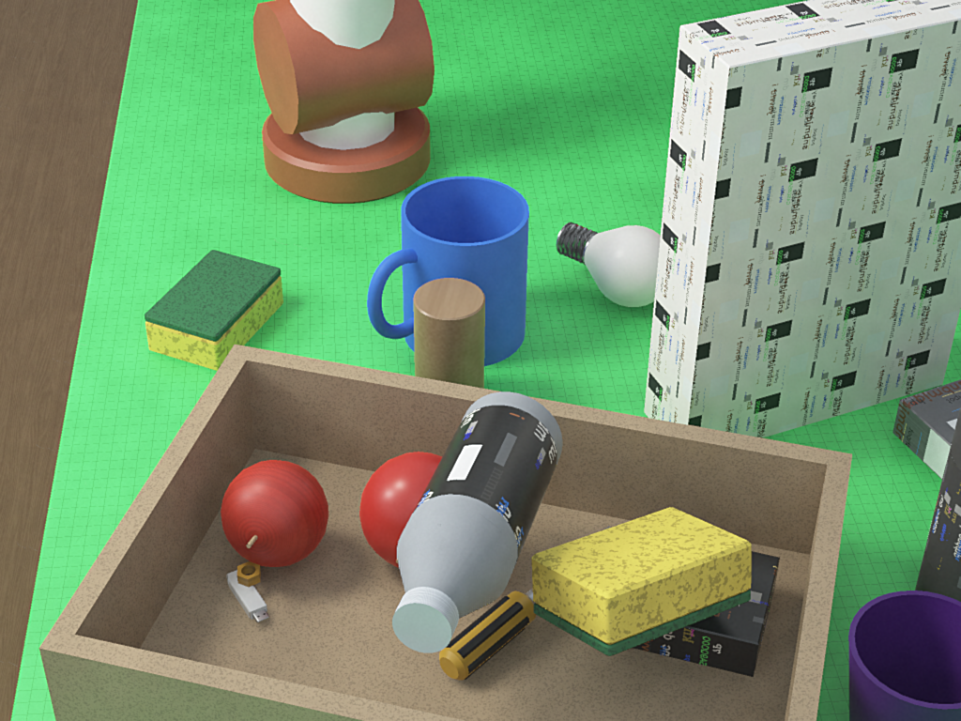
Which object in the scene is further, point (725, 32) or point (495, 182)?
point (495, 182)

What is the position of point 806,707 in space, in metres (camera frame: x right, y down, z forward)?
(0.158, 0.168, 0.789)

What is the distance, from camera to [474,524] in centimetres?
81.5

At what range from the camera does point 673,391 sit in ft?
3.382

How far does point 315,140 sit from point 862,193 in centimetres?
48.0

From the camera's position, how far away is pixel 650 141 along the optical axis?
1361 mm

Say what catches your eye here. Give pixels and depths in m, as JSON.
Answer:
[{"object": "nut", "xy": [246, 570], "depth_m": 0.944}, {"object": "sponge", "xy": [641, 579], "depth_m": 0.829}]

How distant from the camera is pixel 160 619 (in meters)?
0.927

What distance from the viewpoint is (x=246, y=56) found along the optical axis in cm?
147.2

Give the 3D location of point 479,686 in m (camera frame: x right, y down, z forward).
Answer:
(-0.001, 0.178, 0.890)

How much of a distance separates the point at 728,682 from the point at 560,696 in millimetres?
93

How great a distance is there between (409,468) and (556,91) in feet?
1.944

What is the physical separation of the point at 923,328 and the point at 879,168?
14.8cm

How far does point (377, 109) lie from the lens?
4.144 feet

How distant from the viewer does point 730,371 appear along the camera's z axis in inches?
39.78

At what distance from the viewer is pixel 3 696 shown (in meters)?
1.938

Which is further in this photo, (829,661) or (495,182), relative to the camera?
(495,182)

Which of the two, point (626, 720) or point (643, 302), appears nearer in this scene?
point (626, 720)
